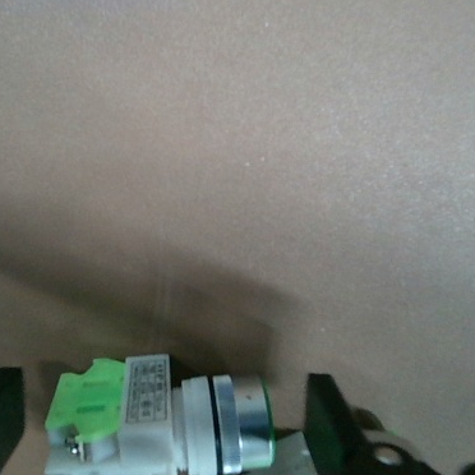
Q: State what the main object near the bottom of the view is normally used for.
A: Switching an electrical circuit
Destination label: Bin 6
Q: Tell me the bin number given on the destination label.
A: The destination is bin 6.
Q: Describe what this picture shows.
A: A grey, silver and green push-button switch lies on a plain brown surface near the black fingers of a gripper.
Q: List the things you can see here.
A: There is a push-button switch with a green part, a brown surface and black gripper fingers.
Q: What distance is the button located at column 155, row 429 from the camera at?
A: 126 mm.
